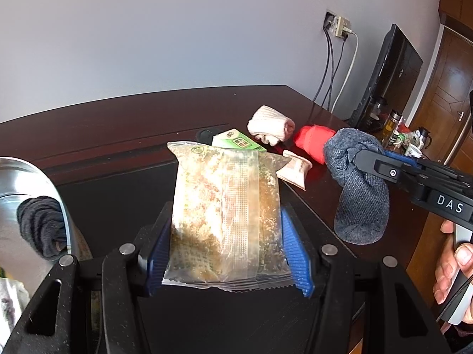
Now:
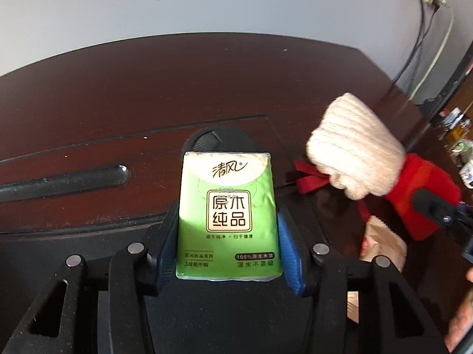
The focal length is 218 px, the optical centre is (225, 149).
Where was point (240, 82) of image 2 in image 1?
[210, 112]
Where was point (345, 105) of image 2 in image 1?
[262, 110]
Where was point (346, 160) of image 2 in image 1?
[265, 130]
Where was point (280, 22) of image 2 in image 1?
[228, 77]
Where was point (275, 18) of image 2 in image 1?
[225, 74]
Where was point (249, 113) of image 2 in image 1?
[218, 124]
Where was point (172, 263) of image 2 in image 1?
on the gripper
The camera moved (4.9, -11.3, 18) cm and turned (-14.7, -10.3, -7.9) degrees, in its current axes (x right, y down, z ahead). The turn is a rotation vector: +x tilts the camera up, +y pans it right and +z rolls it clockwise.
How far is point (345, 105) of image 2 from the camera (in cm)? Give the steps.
Same point in image 1: (262, 110)
Lens distortion: too large to triangulate
Depth by eye ≈ 15.8 cm
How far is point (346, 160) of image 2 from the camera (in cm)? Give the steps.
Same point in image 1: (265, 130)
Lens distortion: too large to triangulate
Depth by eye ≈ 13.9 cm
